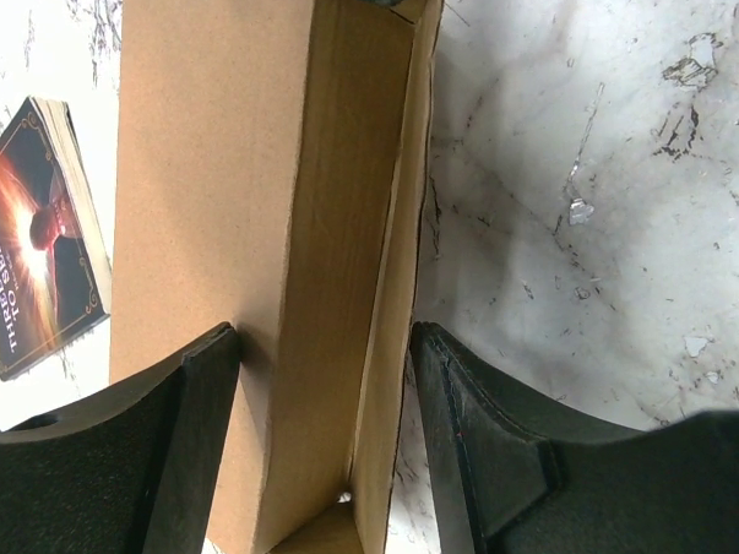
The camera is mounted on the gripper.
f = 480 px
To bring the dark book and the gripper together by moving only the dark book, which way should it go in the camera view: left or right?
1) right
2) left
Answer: 1) right
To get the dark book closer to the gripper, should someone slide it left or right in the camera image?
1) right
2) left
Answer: 1) right
